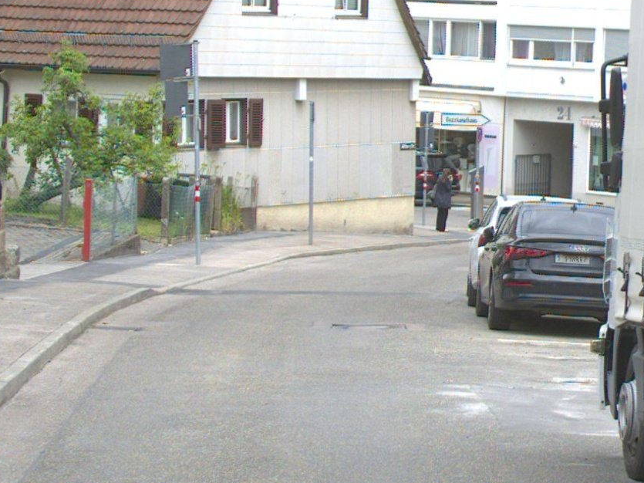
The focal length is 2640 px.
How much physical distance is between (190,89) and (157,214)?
7.51 meters

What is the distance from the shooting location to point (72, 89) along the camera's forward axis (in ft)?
191

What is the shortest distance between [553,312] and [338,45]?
32.1 m

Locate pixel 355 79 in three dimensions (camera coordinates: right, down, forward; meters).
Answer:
(0.78, -3.72, 60.97)

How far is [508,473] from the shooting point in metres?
14.3

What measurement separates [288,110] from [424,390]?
39.5 metres

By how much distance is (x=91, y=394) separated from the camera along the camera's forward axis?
19.2 metres

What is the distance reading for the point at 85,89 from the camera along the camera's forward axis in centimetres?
5192

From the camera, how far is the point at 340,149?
6053cm

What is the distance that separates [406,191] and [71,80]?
8973 mm

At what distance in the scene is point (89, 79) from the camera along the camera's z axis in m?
52.1

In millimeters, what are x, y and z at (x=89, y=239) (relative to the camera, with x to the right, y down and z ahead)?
(-3923, -32, 44883)

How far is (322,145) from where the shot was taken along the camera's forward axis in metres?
60.1

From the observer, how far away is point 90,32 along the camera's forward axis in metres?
58.2

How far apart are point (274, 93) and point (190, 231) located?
9398 millimetres

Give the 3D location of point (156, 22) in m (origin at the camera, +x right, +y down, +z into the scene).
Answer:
(-3.57, -4.70, 57.41)

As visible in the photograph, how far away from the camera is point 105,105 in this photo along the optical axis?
191 ft
